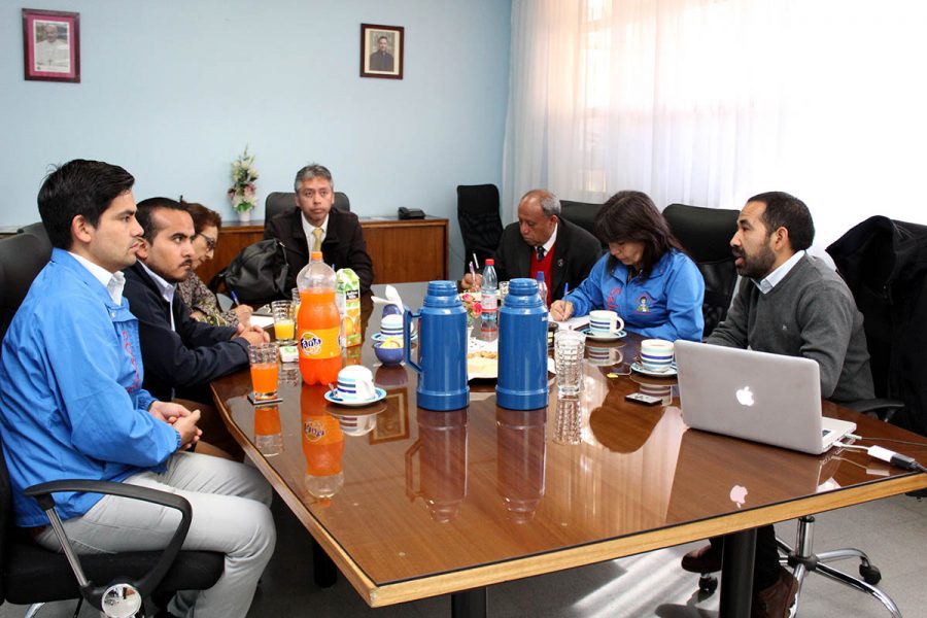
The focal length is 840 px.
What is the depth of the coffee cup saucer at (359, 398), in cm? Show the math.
Opposite edges: (323, 397), (386, 396)
Real span across the view ≈ 14.9 cm
Span in pixels = √((386 - 323)² + (397 - 396)²) = 63 px
Depth = focal length × real span / span in pixels = 840 × 14.9 / 63 = 198.7 cm
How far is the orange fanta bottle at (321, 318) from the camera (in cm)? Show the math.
Opposite edges: (317, 251), (321, 386)
Real span across the view ≈ 34.3 cm
Span in pixels = √((321 - 317)² + (386 - 251)²) = 135 px
Depth = focal length × real span / span in pixels = 840 × 34.3 / 135 = 213.4 cm
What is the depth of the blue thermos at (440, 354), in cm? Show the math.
Opposite edges: (434, 280), (437, 411)
Real span across the view ≈ 28.8 cm
Span in pixels = √((437 - 434)² + (411 - 280)²) = 131 px
Depth = focal length × real span / span in pixels = 840 × 28.8 / 131 = 184.7 cm
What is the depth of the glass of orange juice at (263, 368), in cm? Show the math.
Opposite edges: (263, 343), (268, 402)
Real span across the view ≈ 14.5 cm
Span in pixels = √((268 - 263)² + (402 - 343)²) = 59 px
Depth = focal length × real span / span in pixels = 840 × 14.5 / 59 = 206.4 cm
